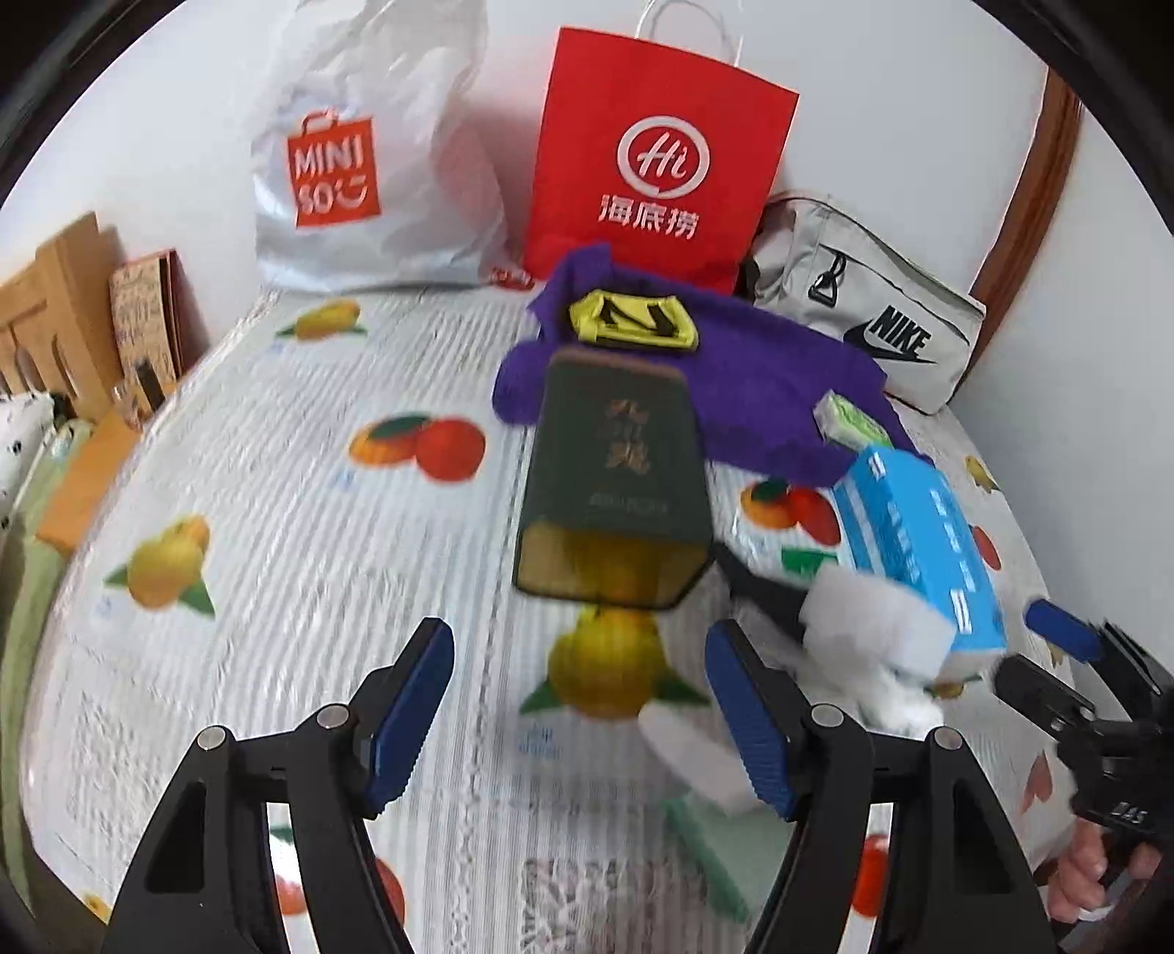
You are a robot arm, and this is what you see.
Need the closer of the white plastic bag near (367, 155) and the purple cloth near (771, 390) to the camera. Answer: white plastic bag
The small green packet near (852, 423) and the fruit-print tablecloth near (257, 514): which of them is farther from the lens? Answer: small green packet
Does the width of the dark green box near (613, 478) exceed 16 cm? Answer: No
Need the farther of the dark green box near (613, 478) and the blue tissue pack near (918, 536) from the camera. Answer: blue tissue pack
Can you see whether the white sponge near (874, 617) or the grey pouch near (866, 323) is farther from the camera? Answer: grey pouch
